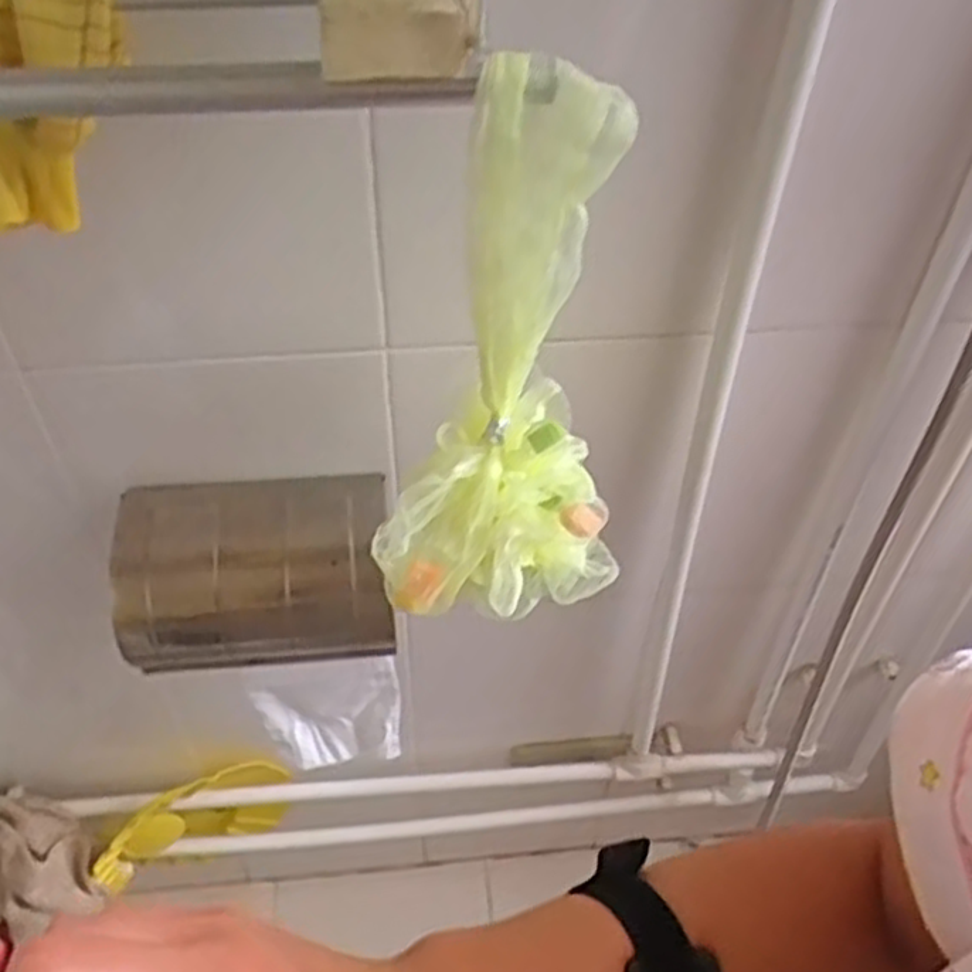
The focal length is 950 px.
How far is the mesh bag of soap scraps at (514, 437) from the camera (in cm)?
48.9
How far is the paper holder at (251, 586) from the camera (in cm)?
74.2
